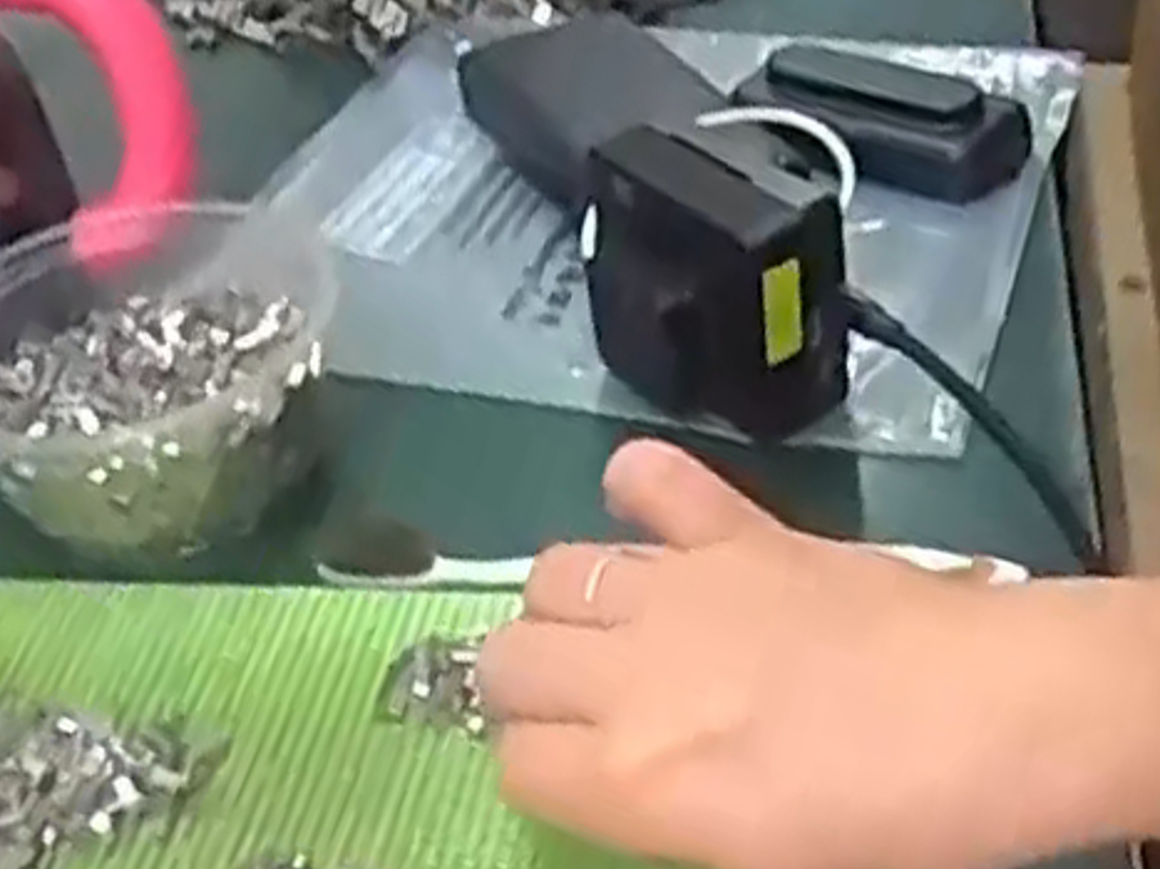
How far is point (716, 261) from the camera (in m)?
0.46
